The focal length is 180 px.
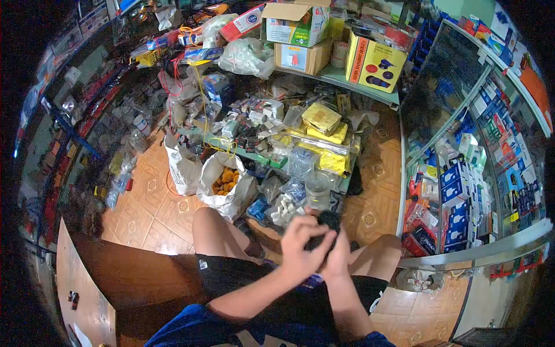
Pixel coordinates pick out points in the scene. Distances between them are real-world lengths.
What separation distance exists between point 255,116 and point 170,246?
1.030 meters

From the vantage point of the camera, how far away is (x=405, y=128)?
1.238 meters

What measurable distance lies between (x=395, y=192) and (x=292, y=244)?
1.124m

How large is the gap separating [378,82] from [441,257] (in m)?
0.791

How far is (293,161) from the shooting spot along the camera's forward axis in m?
0.920

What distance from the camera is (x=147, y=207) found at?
40.21 inches

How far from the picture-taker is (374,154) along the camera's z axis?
1.260 metres

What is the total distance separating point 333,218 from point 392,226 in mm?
1007

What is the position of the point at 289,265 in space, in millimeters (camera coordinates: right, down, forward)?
(4, 163, 304)

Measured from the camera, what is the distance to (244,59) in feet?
1.678

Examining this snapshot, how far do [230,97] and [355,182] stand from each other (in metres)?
1.033

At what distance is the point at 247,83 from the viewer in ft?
3.574

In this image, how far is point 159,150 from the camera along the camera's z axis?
1251mm

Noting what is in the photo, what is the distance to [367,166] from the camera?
1202mm

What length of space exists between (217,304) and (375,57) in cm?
79.4

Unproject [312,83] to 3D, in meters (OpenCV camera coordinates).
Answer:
(0.175, -0.645, 1.076)

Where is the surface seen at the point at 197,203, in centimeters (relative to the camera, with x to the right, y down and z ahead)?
(-59.4, 16.5, 107.0)

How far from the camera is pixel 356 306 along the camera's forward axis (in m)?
0.279
